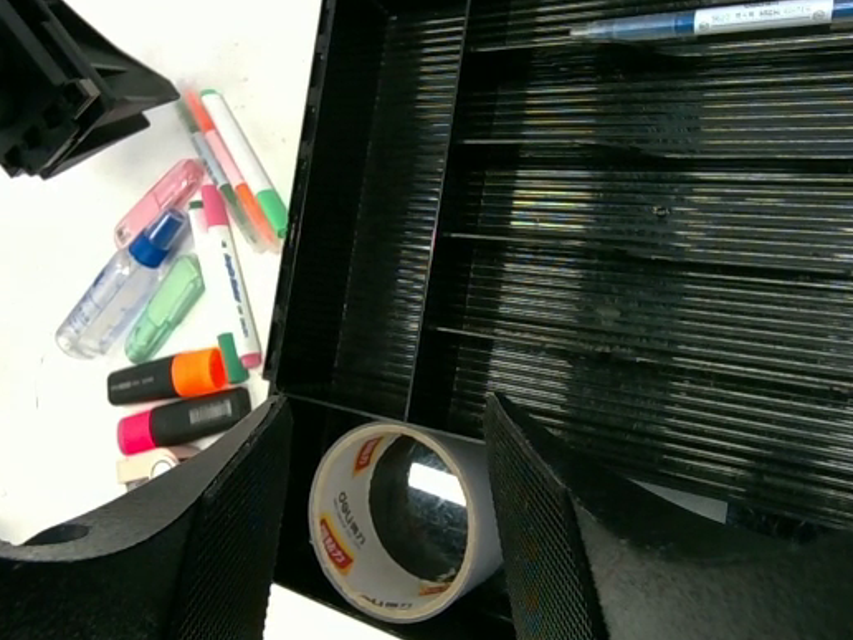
Q: Guess how far the orange highlighter at (199, 109) is from the lens. In m, please.
A: 0.429 metres.
Q: Could you estimate how far the pink highlighter at (184, 181) is from the camera? In m, please.
A: 0.426 metres.
Q: camera to the blue-capped bottle at (121, 291) distance pls
In m, please.
A: 0.430 metres.
